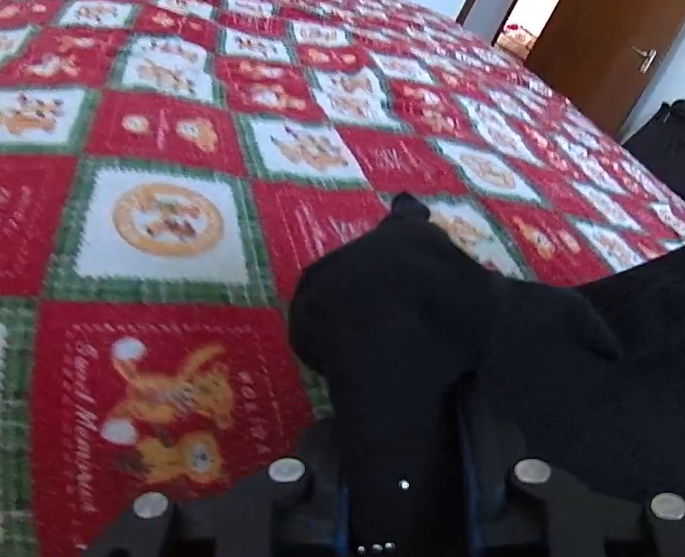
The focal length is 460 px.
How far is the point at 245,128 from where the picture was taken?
297 mm

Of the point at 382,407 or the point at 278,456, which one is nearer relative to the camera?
the point at 382,407

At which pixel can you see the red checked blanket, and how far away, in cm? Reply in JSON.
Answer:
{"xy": [91, 134], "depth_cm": 22.0}

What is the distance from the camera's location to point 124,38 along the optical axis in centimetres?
35.0

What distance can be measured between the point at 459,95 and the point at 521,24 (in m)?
4.531

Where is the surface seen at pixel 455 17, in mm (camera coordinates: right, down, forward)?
(620, -1542, 2283)

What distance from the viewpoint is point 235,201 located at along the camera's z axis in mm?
228

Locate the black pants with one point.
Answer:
[570,357]

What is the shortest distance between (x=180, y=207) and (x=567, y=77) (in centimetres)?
304.1

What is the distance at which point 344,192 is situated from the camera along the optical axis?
275mm

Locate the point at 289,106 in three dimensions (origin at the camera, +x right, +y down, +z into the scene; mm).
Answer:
(-47, -142, 356)

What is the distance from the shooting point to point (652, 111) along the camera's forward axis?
6.668 ft

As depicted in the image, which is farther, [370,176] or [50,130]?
[370,176]

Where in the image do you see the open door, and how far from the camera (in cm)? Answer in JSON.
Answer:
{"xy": [636, 10], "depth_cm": 192.1}

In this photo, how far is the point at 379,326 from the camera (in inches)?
4.64

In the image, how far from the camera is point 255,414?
14.5cm

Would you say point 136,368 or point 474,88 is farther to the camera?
point 474,88

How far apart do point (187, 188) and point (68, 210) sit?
2.56 inches

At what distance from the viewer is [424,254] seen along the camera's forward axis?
0.129m

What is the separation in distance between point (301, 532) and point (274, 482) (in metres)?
0.011
